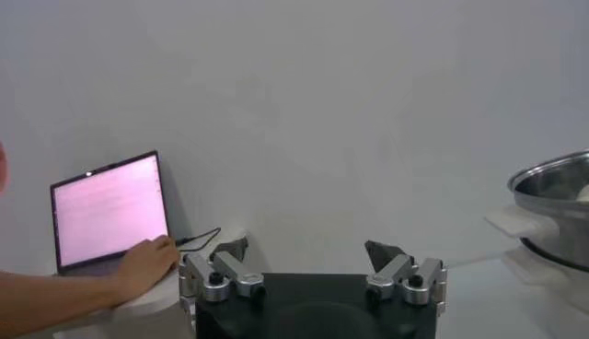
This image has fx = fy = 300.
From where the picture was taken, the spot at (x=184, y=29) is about 728 millimetres away.
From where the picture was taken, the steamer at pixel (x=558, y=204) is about 309 millimetres away.
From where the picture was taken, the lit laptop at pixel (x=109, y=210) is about 772 millimetres away.
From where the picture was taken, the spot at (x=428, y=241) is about 674 millimetres away.
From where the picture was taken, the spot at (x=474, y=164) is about 635 millimetres away.
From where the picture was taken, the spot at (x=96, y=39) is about 778 millimetres away.
